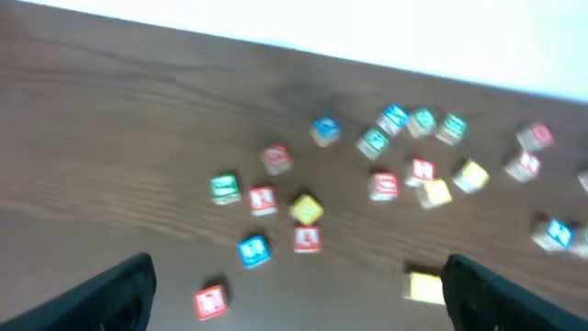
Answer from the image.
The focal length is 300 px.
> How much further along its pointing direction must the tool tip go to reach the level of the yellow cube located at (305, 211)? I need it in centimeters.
25.6
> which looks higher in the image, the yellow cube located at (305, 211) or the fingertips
the yellow cube located at (305, 211)
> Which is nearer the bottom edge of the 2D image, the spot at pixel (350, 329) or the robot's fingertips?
the spot at pixel (350, 329)
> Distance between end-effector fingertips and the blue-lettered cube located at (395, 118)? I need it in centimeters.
40.8
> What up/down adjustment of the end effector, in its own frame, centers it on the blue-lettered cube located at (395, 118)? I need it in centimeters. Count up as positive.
-6.4
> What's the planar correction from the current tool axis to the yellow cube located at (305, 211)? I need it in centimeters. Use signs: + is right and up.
(+1.2, -15.4)
